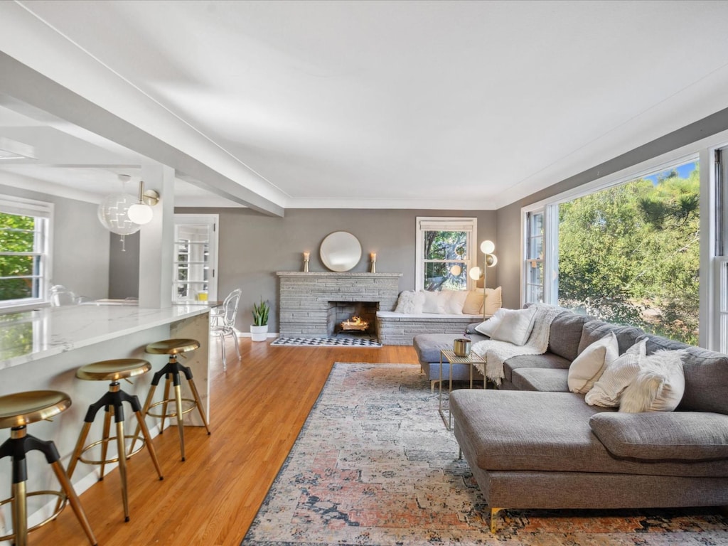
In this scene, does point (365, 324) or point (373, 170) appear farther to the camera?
point (365, 324)

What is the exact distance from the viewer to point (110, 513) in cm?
190

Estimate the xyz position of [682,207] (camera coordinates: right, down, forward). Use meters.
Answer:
(2.55, -0.52, 2.96)

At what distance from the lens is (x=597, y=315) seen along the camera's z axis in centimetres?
405

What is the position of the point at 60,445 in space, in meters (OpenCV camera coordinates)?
(-1.62, 0.92, 1.97)

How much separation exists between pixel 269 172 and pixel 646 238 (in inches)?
161

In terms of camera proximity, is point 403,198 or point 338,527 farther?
point 403,198

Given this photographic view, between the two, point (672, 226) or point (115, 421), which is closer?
point (115, 421)

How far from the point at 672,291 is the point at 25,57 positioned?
177 inches

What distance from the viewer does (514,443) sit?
5.90 feet

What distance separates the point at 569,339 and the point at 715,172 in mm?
1621

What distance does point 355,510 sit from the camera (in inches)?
75.8

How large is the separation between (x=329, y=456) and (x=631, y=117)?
324cm

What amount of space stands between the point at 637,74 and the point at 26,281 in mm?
7129

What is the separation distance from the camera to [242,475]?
7.37 feet

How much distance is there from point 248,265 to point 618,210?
5.47m

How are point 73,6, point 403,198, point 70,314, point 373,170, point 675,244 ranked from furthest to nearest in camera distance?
point 403,198 → point 373,170 → point 675,244 → point 70,314 → point 73,6

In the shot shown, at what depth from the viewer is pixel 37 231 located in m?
5.33

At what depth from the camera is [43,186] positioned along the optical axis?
5.26 m

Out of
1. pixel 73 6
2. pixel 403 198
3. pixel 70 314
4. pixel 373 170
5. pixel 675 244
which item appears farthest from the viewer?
pixel 403 198

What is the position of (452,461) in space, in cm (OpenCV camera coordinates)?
(58, 122, 241)

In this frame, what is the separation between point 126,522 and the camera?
183 cm

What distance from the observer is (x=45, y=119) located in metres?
2.10
